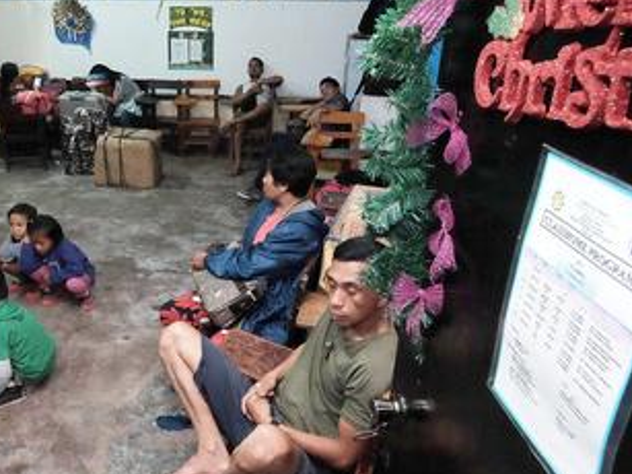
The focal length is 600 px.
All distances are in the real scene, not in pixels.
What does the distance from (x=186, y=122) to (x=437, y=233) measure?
7564 millimetres

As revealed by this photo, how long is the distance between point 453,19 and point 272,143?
6159 millimetres

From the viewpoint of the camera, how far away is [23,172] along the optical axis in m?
7.37

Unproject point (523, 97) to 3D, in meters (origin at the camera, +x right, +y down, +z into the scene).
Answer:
(0.31, -0.22, 1.02)

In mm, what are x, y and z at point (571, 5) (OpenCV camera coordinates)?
(333, -311, 900)

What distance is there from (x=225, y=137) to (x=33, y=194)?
3048 mm

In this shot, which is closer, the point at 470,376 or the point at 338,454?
the point at 470,376

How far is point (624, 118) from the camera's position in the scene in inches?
31.5

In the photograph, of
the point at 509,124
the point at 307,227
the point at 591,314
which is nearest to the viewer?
the point at 591,314

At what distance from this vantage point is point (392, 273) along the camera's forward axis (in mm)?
1582

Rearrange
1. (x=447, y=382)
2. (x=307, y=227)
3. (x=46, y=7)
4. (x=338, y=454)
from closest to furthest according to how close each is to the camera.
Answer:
(x=447, y=382), (x=338, y=454), (x=307, y=227), (x=46, y=7)

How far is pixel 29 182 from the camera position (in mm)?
6984

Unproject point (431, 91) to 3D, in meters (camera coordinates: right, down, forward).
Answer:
(0.24, -0.32, 1.43)

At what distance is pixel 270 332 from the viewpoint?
3.36m

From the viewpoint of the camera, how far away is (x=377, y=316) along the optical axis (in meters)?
2.20

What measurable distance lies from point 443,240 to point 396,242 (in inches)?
8.0

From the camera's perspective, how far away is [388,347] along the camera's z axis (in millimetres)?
2110

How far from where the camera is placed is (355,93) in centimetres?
734

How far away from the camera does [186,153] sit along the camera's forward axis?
860 cm

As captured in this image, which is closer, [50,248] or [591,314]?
[591,314]

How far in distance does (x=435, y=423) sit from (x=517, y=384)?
0.41m

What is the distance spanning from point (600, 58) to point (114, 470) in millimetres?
2703

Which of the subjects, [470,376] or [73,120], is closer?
[470,376]
